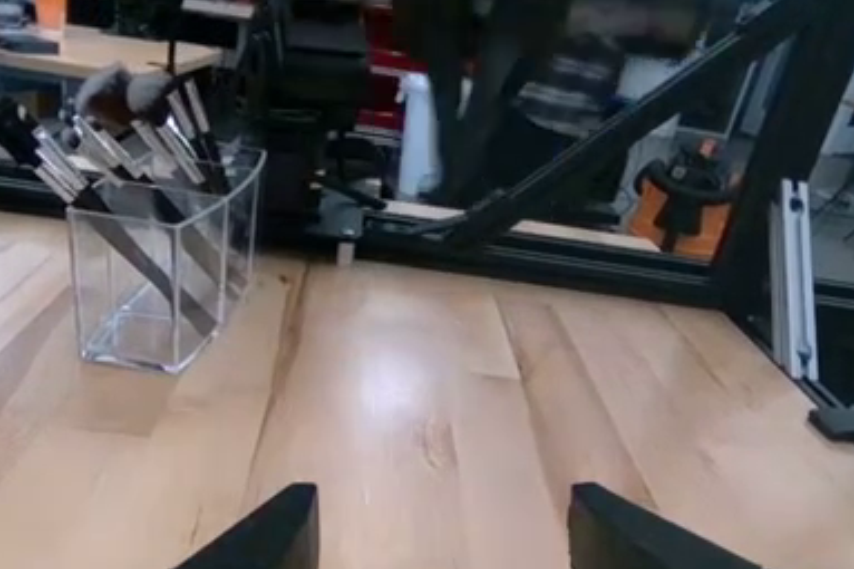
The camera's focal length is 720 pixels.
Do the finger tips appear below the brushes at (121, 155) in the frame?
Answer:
yes
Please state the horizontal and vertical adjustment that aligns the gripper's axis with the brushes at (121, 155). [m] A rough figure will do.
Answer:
0.15 left, 0.04 up
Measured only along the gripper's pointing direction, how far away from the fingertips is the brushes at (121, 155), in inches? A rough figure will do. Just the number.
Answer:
12
